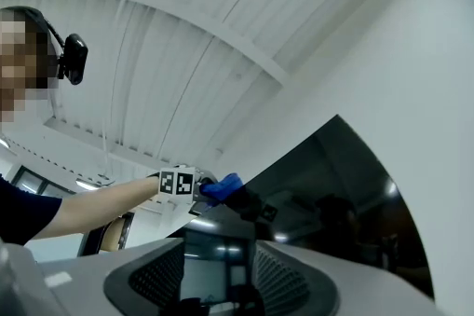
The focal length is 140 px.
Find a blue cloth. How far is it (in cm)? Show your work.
Location: (223, 188)
Opposite edges: (204, 196), (241, 182)
Span in the image = √((241 − 204)² + (196 − 182)²) = 40 px
True span ≈ 12.9 cm
Depth = focal length × true span / span in the image = 140 × 12.9 / 40 = 45.1 cm
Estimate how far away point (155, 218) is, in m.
3.091
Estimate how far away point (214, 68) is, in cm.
110.3
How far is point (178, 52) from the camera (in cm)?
97.3
